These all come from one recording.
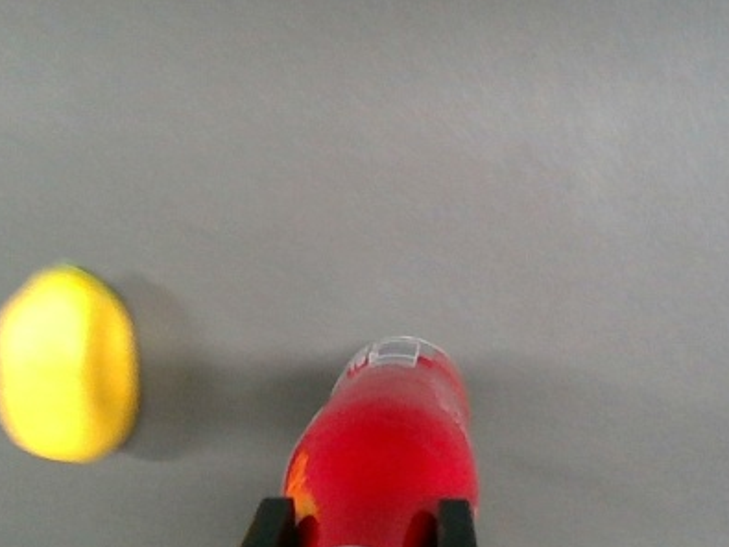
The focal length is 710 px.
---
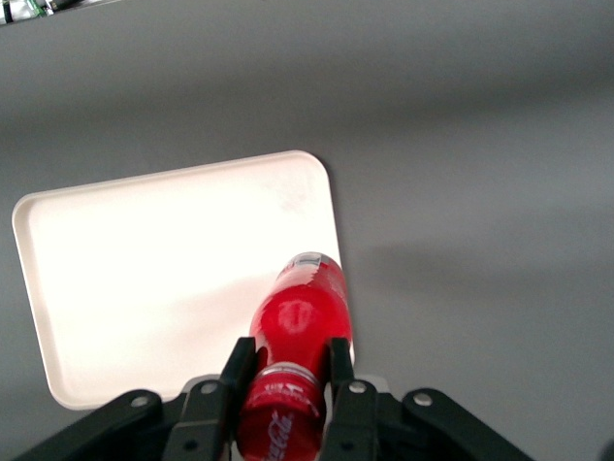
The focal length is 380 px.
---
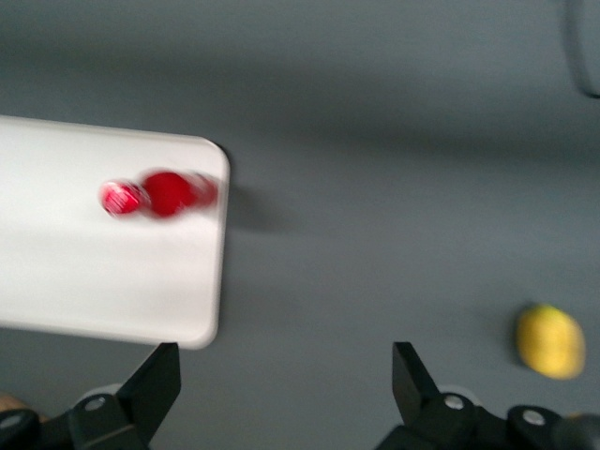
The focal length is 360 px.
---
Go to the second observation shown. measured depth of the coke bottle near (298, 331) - 0.14 metres
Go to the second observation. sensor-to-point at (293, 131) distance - 0.41 metres
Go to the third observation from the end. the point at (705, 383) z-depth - 0.31 metres
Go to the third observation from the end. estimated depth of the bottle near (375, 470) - 0.15 metres
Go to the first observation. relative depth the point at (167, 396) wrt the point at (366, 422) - 0.17 metres
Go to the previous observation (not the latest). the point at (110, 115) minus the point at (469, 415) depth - 0.33 metres
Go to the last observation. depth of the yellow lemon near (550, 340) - 0.42 metres
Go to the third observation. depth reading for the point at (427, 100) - 0.44 metres
